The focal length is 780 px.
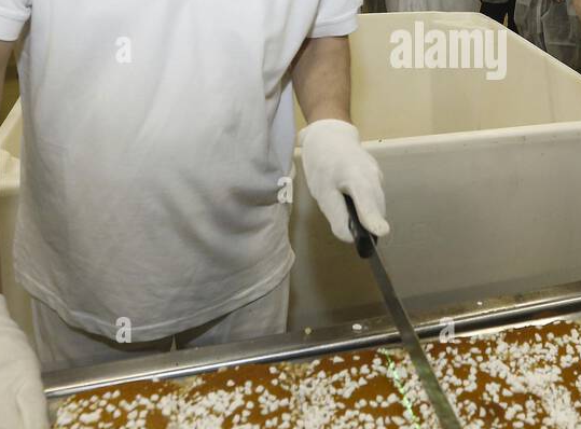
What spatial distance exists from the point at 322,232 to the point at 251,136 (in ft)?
2.18

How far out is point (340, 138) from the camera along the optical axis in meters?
1.20

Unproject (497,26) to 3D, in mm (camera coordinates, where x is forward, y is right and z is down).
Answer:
(2562, 706, -644)

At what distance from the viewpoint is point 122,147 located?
1179 mm

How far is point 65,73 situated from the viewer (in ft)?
3.72

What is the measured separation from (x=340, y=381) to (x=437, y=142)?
2.85 feet

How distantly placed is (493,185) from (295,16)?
0.77m

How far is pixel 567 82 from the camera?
206 cm

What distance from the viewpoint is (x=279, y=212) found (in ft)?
4.54

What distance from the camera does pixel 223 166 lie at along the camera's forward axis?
122 cm

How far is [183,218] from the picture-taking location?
1.25 meters

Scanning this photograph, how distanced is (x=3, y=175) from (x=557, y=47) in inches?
122

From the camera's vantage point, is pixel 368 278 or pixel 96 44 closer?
pixel 96 44

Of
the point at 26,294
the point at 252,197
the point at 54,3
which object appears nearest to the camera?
the point at 54,3

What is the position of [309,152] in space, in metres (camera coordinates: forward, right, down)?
(1.22, 0.03, -0.10)

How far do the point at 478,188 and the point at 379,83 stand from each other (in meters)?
1.01

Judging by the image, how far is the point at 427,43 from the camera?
2.66 m

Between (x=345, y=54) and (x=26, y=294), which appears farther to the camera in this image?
(x=26, y=294)

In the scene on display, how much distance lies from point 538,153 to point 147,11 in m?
0.99

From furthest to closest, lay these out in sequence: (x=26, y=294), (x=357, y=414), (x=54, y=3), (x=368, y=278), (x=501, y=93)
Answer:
(x=501, y=93) > (x=368, y=278) > (x=26, y=294) > (x=54, y=3) > (x=357, y=414)

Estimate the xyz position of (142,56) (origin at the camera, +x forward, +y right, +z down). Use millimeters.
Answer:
(1122, -201, -222)

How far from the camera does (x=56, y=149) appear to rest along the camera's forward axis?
120cm

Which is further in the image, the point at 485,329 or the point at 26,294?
the point at 26,294
